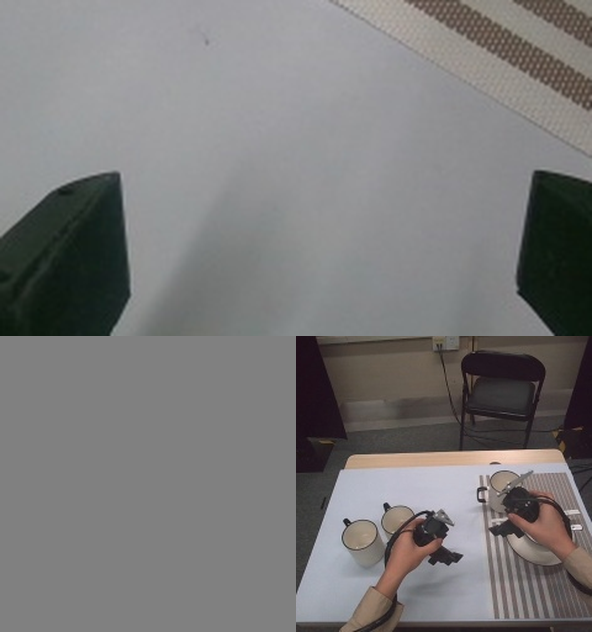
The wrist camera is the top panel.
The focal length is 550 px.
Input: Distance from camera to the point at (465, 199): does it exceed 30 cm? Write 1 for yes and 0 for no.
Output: 0
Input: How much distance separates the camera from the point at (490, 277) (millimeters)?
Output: 157 mm, roughly.
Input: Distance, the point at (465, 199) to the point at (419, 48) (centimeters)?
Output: Approximately 5.0 cm.
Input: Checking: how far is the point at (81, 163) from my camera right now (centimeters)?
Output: About 14.6 cm from the camera.
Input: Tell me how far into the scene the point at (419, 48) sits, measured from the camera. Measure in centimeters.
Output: 17.5 cm, roughly.
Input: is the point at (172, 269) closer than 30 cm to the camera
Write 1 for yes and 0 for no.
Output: 1
